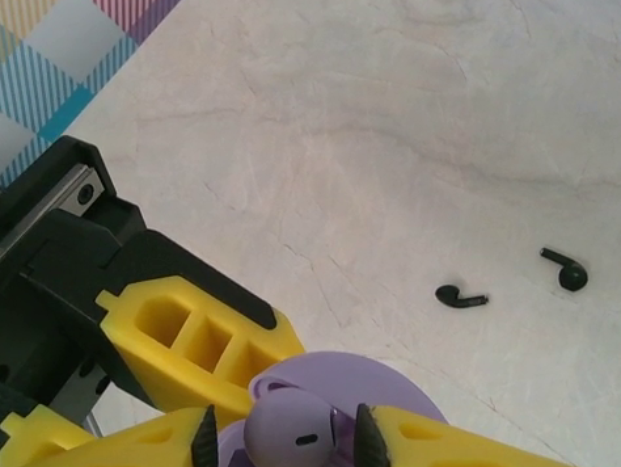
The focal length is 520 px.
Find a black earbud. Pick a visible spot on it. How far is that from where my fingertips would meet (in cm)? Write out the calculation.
Where the fingertips would meet: pixel (285, 433), depth ≈ 9.3 cm
Black earbud: pixel (573, 273), depth ≈ 30.9 cm
Ahead = object depth - fingertip depth = 30.9 - 9.3 = 21.6 cm
Right of the fingertips ≈ 17.7 cm
Down from the fingertips ≈ -1.4 cm
Straight-line distance = sqrt(ahead^2 + right^2 + down^2) = sqrt(21.6^2 + 17.7^2 + (-1.4)^2) = 28.0 cm
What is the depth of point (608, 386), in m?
0.290
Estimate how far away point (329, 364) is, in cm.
10.0
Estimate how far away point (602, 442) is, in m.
0.282
